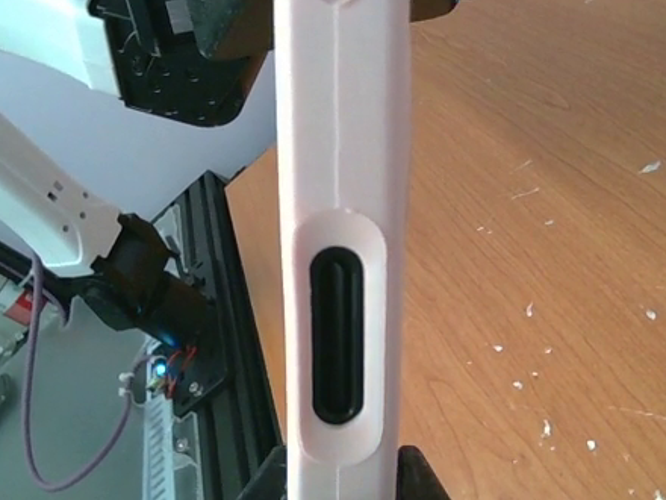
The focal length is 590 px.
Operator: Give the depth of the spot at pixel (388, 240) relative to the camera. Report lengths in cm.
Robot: 5.9 cm.
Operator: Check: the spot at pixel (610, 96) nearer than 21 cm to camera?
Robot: No.
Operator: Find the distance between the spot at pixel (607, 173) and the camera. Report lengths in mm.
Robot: 400 mm.
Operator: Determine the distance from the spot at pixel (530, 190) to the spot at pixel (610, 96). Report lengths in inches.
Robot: 3.7 in.
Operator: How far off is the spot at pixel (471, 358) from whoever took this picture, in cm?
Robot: 38.4 cm.
